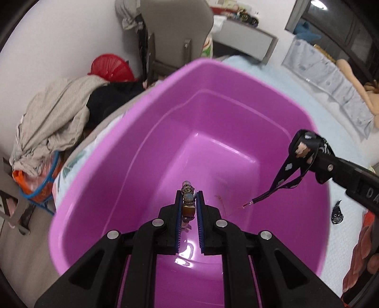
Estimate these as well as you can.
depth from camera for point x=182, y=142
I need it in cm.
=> 31.1 cm
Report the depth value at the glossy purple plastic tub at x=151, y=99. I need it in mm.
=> 134 mm
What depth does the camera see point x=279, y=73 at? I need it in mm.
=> 796 mm
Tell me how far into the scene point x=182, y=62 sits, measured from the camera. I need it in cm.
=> 67.4 cm
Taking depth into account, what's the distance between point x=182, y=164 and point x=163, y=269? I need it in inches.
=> 8.5 in
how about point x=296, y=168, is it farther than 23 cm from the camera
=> nope
